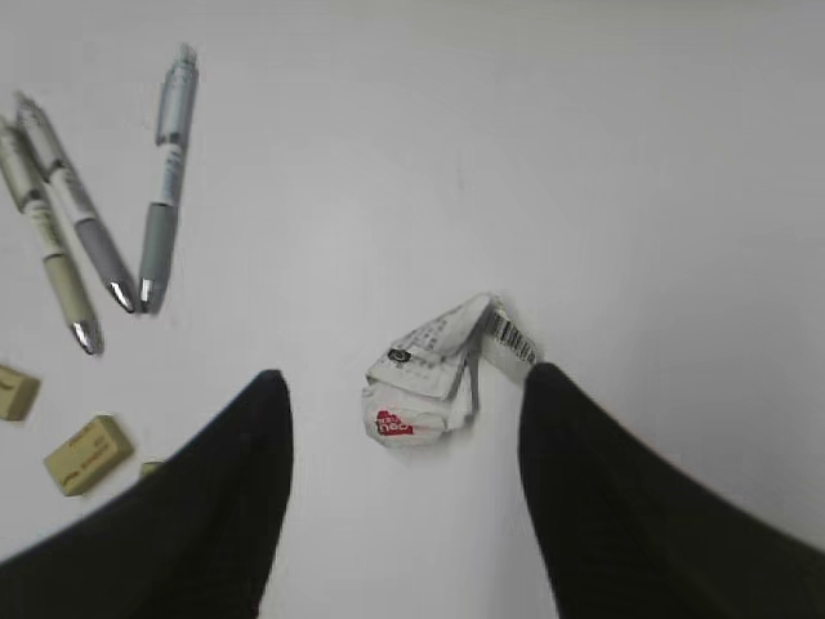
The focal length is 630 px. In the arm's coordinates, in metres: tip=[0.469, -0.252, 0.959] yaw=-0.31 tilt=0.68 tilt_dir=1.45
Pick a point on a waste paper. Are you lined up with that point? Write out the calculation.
Waste paper: pixel (438, 366)
Going straight down, the gripper lands at: (456, 430)
Offset right in the image ≈ -0.006 m
Offset up in the image ≈ 0.026 m
Image right, in the arm's axes = (cos(yaw), sin(yaw)) = (cos(-0.31), sin(-0.31)) = (0.952, -0.305)
Image up, in the arm's axes = (-sin(yaw), cos(yaw)) = (0.305, 0.952)
Move = offset right × image right + offset up × image up = -0.006 × (0.952, -0.305) + 0.026 × (0.305, 0.952) = (0.002, 0.027) m
Target = tip + move = (0.469, -0.252) + (0.002, 0.027) = (0.471, -0.225) m
Length of the move = √(0.002² + 0.027²) = 0.027 m
Lined up (within 0.02 m)? 0.027 ≥ 0.02, so no
